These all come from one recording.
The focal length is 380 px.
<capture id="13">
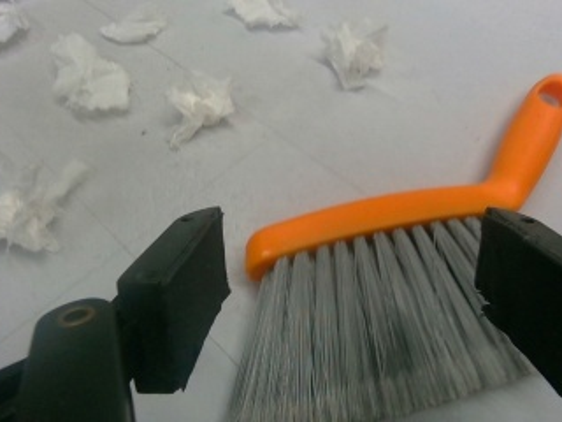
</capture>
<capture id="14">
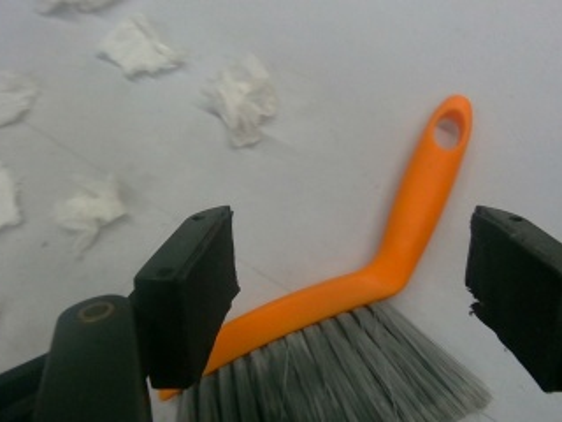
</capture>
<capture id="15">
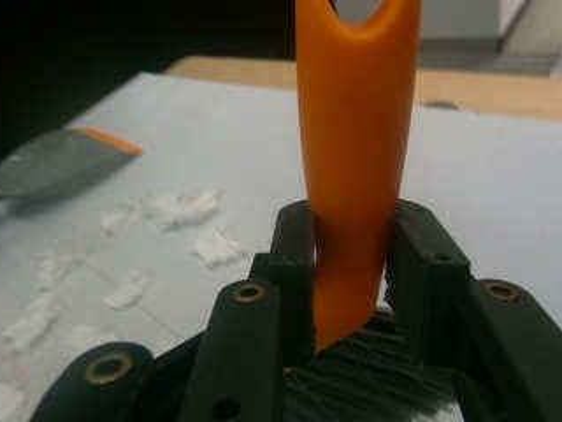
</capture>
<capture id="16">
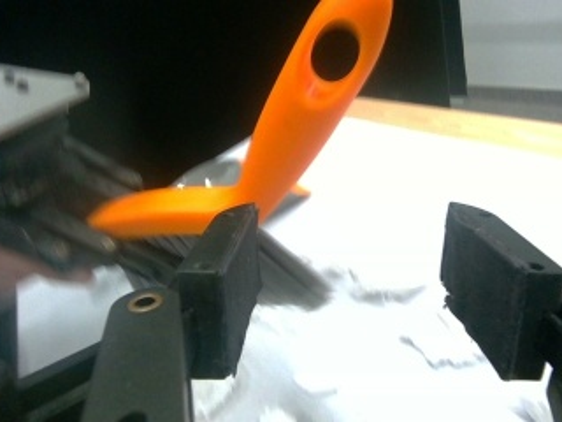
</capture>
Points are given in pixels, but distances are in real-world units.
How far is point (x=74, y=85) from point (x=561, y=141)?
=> approximately 448 mm
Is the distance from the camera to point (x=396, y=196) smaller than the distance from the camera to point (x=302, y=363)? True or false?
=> false
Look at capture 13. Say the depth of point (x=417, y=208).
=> approximately 150 mm
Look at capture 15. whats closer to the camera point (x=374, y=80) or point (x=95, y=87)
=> point (x=374, y=80)
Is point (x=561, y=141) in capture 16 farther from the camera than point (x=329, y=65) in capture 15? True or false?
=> true
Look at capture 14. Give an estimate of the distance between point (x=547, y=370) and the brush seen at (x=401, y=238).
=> approximately 109 mm
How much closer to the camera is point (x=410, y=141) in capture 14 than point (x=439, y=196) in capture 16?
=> 160 mm
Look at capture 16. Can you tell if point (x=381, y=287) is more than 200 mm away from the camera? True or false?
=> true
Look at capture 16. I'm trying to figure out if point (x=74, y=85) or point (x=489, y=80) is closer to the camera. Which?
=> point (x=74, y=85)
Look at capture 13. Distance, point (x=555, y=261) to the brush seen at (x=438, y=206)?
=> approximately 85 mm
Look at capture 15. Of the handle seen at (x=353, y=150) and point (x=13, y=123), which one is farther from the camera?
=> point (x=13, y=123)
